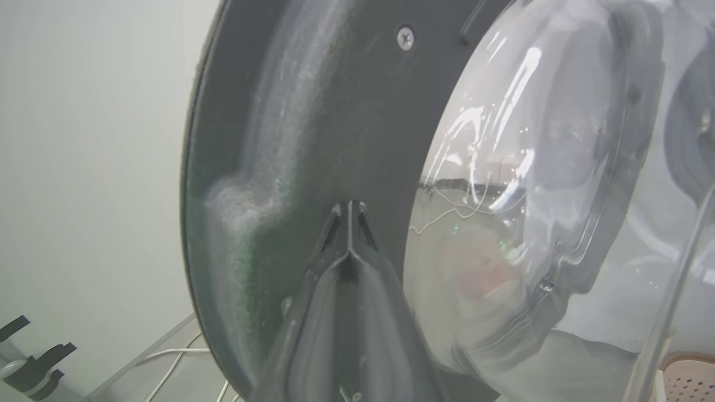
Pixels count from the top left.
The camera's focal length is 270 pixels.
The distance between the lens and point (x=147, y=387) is 0.674 m.
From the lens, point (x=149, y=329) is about 0.693 m away.
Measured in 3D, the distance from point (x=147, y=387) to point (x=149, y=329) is 0.145 m.
